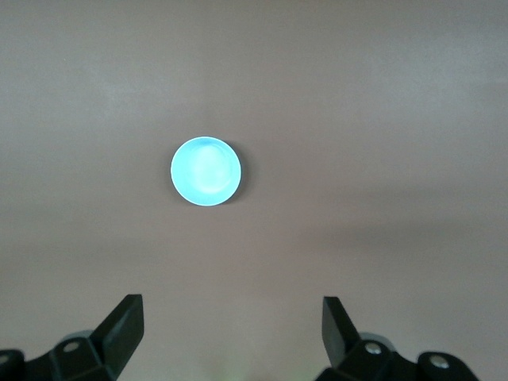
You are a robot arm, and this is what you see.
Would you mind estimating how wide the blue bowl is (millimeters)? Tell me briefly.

Somewhere near 121 millimetres.

